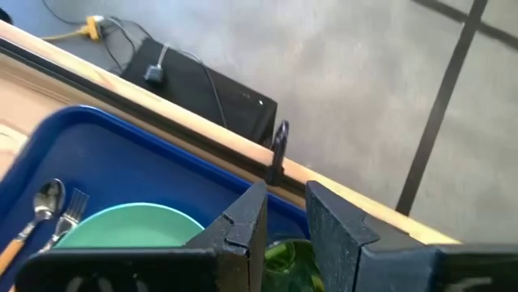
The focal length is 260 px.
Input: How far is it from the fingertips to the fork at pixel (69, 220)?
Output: 39.9 cm
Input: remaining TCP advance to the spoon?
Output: 22.1 cm
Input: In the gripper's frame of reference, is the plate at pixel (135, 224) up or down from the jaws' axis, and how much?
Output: 17.6 cm down
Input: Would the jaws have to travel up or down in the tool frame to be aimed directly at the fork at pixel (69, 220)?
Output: down
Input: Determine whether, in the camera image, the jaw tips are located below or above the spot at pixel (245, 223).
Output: above
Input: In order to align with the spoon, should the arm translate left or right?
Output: left
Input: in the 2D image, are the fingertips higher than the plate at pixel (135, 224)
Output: yes
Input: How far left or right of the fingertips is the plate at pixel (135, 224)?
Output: 19.2 cm left
